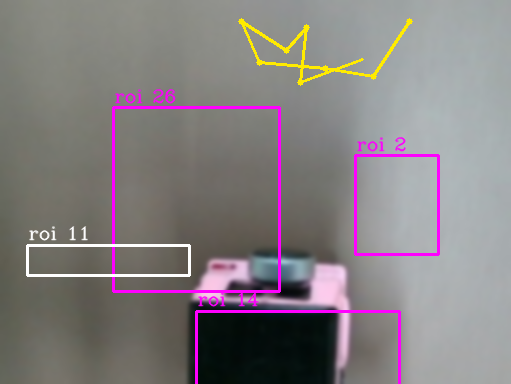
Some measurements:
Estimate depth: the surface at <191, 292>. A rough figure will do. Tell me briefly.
189 millimetres from the camera.
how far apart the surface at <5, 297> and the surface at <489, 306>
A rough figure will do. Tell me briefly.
Around 183 millimetres, point to point.
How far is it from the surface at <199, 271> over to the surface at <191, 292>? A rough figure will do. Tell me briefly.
approx 8 millimetres
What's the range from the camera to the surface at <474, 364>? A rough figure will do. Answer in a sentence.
I'd estimate 175 millimetres.
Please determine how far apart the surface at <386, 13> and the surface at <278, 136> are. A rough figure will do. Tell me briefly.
About 57 millimetres.
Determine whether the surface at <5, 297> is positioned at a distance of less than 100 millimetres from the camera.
no
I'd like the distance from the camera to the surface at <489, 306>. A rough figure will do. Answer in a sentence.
It's roughly 174 millimetres from the lens.
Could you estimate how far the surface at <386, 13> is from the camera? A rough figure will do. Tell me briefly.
Roughly 178 millimetres from the viewpoint.
